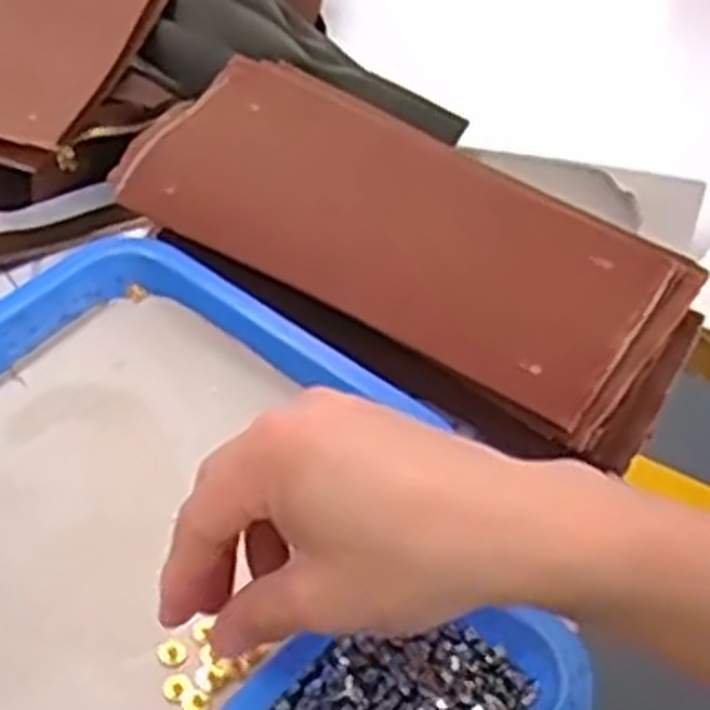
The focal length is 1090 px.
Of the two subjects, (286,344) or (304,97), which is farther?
(304,97)

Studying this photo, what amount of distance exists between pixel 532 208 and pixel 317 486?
25.4 centimetres

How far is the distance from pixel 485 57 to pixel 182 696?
2.615 ft

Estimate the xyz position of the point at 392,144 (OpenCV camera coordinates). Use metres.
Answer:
(0.018, -0.105, 0.550)

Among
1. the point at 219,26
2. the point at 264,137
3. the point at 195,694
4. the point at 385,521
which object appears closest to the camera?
the point at 385,521

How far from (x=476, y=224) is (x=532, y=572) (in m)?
0.239

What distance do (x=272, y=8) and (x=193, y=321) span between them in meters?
0.261

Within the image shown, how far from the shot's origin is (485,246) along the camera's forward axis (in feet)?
1.680

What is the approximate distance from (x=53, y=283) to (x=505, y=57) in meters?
0.654

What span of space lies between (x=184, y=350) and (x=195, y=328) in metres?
0.014

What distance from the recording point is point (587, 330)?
1.616ft

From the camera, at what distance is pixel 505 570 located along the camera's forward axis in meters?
0.315

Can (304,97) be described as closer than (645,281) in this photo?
No

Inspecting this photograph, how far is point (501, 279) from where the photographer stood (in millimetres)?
502

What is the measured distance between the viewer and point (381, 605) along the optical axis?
326mm

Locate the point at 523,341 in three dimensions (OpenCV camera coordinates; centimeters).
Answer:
(7.3, -0.6, 48.3)

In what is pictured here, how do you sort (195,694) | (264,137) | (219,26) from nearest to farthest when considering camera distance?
(195,694) < (264,137) < (219,26)

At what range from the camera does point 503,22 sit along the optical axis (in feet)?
3.399

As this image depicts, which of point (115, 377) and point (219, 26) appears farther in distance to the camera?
point (219, 26)

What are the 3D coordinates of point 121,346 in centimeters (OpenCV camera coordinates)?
(-11.0, -0.4, 50.6)

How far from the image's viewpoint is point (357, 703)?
0.432 m

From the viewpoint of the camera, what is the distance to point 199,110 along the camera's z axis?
0.566 metres

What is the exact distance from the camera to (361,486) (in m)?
0.323
